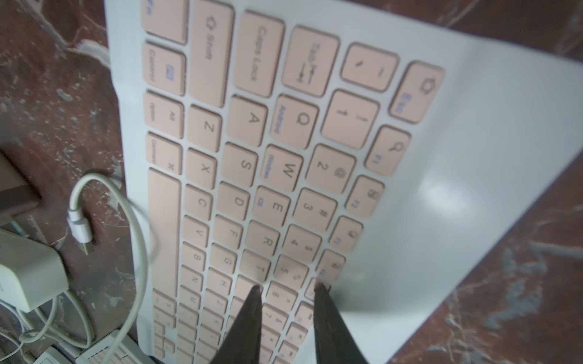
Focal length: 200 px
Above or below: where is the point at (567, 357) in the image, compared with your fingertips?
Below.
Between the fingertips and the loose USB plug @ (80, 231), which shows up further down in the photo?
The fingertips.
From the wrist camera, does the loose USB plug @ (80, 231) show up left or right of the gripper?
Left.
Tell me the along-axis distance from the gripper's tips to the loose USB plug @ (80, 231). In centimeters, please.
4.2 cm.
